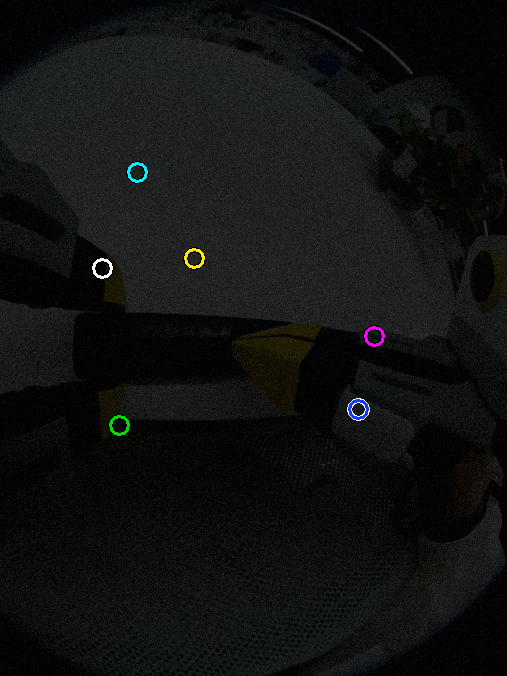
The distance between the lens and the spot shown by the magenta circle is 11 centimetres.
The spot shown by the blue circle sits 7 centimetres from the camera.
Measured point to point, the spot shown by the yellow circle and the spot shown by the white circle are 8 centimetres apart.
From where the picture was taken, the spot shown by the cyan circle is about 12 centimetres away.
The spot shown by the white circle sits 8 centimetres from the camera.
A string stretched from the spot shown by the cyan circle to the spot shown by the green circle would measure 19 centimetres.
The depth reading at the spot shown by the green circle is 13 centimetres.
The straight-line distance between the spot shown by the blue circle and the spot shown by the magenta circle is 6 centimetres.
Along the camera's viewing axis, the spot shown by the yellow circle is 15 centimetres out.
